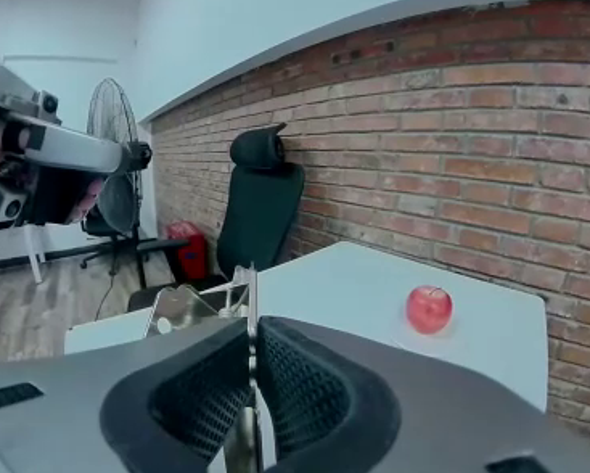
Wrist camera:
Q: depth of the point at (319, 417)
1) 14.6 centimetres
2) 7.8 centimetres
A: 2
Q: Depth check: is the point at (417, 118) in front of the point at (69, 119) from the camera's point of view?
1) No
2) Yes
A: 2
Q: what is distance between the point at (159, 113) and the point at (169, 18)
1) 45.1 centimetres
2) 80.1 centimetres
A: 2
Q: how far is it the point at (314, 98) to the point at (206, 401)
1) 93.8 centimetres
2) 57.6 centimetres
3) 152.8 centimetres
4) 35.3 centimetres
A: 1
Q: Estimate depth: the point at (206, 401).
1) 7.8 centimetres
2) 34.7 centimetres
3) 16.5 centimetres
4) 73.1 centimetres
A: 1
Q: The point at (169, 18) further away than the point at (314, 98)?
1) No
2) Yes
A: 2
